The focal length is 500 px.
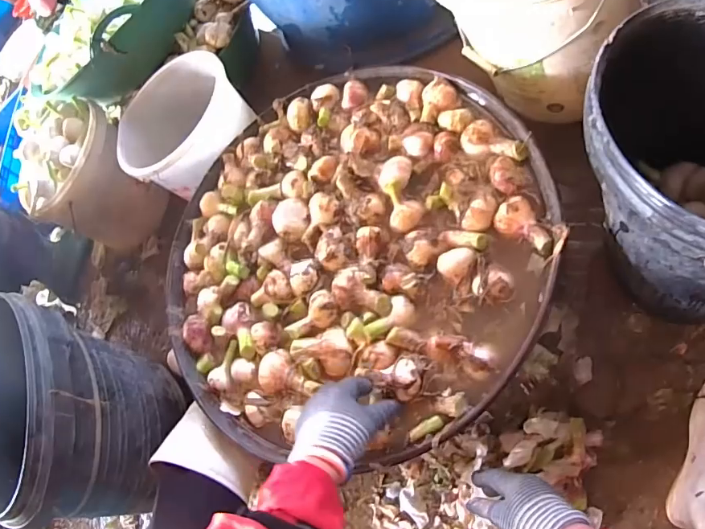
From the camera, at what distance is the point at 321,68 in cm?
106.0

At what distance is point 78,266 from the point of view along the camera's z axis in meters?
1.221

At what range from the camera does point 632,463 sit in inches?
23.39

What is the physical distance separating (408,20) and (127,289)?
2.920ft

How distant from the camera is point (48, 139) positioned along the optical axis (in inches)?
37.31

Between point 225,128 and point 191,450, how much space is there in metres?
0.538

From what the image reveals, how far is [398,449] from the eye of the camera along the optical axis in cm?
58.4

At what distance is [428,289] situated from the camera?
2.041 feet

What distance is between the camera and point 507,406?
0.699 meters

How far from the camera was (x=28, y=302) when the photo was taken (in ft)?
2.148

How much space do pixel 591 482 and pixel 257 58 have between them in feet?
3.886

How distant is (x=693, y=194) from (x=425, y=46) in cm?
59.2

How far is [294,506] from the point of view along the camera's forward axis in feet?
1.288

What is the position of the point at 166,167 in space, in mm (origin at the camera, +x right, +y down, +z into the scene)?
(-331, -158, 824)

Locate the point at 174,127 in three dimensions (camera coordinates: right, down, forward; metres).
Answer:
(-0.328, -0.233, 0.837)

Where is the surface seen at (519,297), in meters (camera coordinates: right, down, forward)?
(0.198, 0.043, 0.575)
